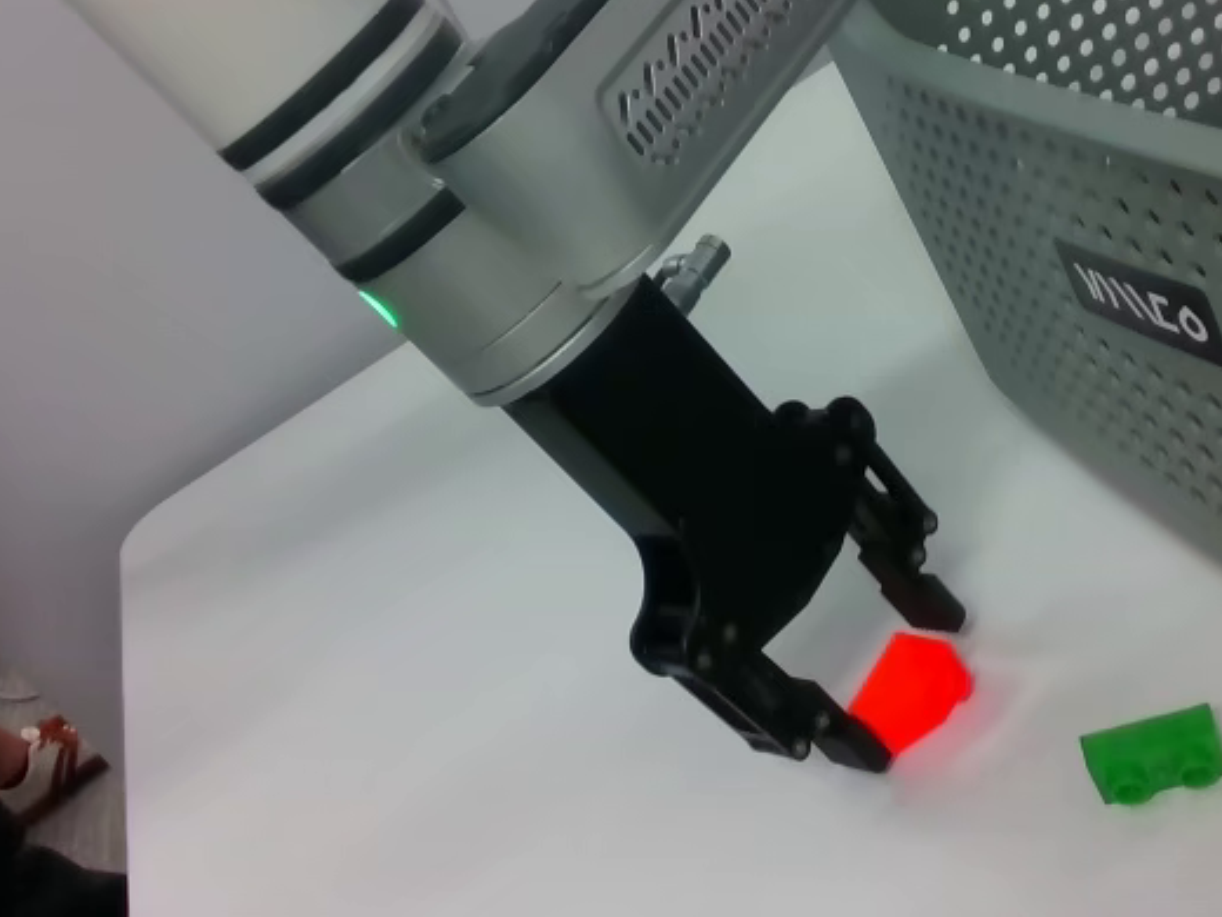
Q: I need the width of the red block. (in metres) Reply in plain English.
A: The red block has a width of 0.033 m.
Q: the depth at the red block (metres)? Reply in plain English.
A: The camera sees the red block at a depth of 0.390 m.
